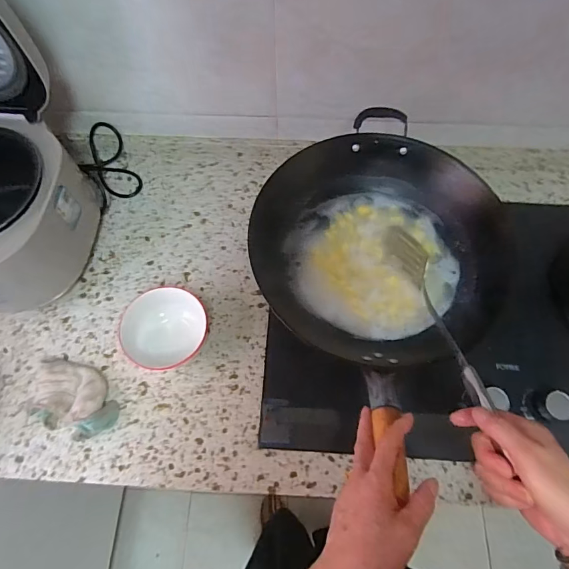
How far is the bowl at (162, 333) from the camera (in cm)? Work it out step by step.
Endpoints: (118, 328), (208, 328)
Physical span ~ 14.0 cm
Span in the image = 208 - 118 = 90 px
Focal length ~ 410 px
Depth = focal length * physical span / span in the image = 410 * 14.0 / 90 = 63.8 cm
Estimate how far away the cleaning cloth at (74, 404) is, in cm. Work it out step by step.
Endpoints: (29, 405), (119, 405)
Physical span ~ 13.3 cm
Span in the image = 119 - 29 = 90 px
Depth = focal length * physical span / span in the image = 410 * 13.3 / 90 = 60.6 cm
